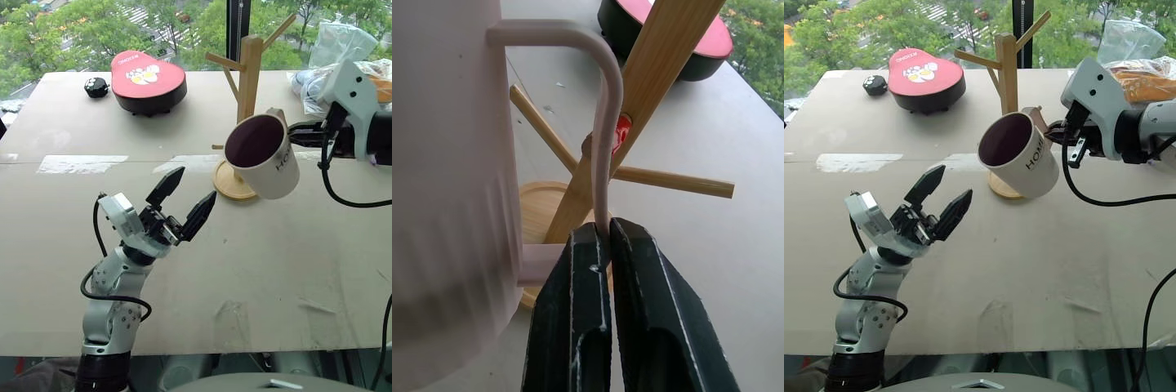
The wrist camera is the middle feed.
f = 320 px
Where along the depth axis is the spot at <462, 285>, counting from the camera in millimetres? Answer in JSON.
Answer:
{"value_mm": 85}
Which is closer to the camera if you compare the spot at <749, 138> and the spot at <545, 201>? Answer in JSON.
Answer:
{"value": "spot at <545, 201>"}
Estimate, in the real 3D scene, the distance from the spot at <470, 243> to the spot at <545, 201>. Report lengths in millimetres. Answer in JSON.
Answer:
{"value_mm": 201}
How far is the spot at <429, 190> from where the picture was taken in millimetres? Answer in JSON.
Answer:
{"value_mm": 66}
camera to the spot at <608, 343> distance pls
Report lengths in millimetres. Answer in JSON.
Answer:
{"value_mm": 62}
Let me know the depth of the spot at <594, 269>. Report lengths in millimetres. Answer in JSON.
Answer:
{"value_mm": 71}
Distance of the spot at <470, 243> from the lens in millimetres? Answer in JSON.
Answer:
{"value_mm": 80}
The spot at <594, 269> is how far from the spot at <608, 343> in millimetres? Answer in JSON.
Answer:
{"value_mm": 15}
